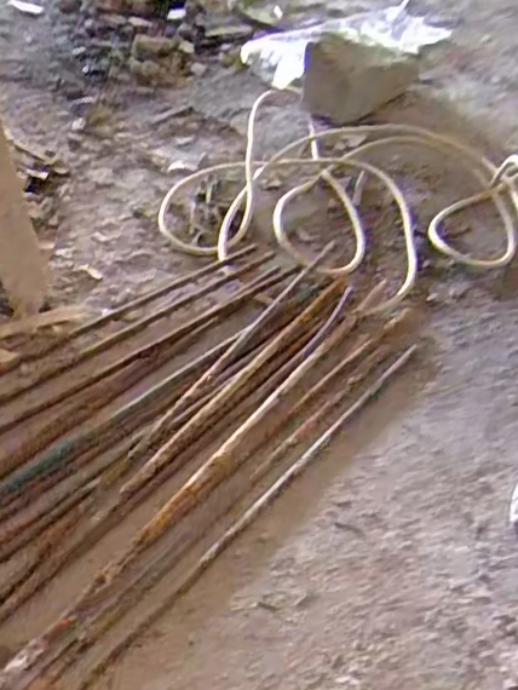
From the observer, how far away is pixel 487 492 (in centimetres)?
73.0

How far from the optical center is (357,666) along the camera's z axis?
0.598 meters

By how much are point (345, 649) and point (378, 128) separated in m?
0.839

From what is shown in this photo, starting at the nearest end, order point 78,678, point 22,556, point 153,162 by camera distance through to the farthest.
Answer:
1. point 78,678
2. point 22,556
3. point 153,162

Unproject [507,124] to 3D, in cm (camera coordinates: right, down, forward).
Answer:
(41.4, -36.5, 125.3)

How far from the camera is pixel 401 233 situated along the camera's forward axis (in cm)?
102.7

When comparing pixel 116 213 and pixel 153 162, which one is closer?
pixel 116 213

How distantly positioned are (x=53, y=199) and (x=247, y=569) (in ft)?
2.177

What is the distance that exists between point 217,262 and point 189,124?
36.8cm

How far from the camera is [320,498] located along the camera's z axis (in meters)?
0.716

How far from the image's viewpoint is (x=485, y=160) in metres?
1.151

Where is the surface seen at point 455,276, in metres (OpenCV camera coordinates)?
(0.258, -0.089, 0.968)

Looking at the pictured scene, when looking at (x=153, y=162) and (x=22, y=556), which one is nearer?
(x=22, y=556)

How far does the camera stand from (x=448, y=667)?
597mm

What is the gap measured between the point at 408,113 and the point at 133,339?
2.190 feet

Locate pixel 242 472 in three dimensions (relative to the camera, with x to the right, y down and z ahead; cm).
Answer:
(-1.7, 13.0, 72.6)

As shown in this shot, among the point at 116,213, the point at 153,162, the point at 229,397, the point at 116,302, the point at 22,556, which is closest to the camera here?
the point at 22,556

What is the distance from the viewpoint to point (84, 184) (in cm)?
112.3

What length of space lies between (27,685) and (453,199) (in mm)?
850

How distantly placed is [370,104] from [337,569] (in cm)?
83.8

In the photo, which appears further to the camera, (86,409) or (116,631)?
(86,409)

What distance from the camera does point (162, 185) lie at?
3.716 feet

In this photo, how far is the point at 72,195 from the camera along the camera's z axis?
3.604 ft
